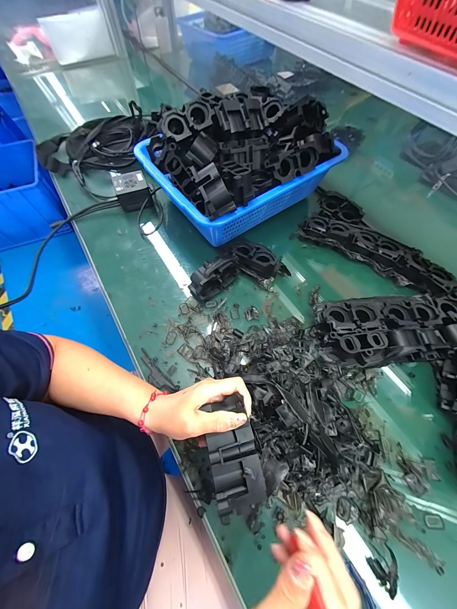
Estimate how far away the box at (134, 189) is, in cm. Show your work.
Edges: (127, 173), (138, 210)
Physical size ≈ 9.7 cm
Apparent size = sqrt((138 - 127)^2 + (210 - 173)^2) = 39 px
Focal length ≈ 230 px
Depth = focal length * physical size / apparent size = 230 * 9.7 / 39 = 57.2 cm
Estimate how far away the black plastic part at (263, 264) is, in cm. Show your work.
Edges: (229, 247), (290, 275)
Physical size ≈ 13.9 cm
Apparent size = sqrt((290 - 229)^2 + (275 - 247)^2) = 67 px
Depth = focal length * physical size / apparent size = 230 * 13.9 / 67 = 47.7 cm
